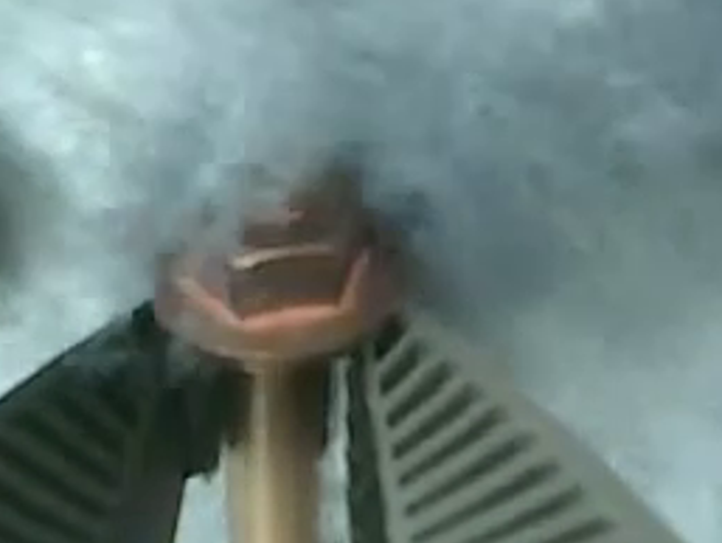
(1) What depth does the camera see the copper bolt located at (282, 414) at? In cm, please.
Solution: Somewhere near 11.7 cm.
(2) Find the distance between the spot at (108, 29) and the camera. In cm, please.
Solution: Close to 10.4 cm.
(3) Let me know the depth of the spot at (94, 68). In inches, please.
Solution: It's roughly 4.2 in from the lens.
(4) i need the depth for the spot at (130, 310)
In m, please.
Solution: I'd say 0.122 m.
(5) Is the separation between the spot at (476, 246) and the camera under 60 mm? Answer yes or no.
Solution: No.
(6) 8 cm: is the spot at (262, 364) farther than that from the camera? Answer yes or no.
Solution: Yes.
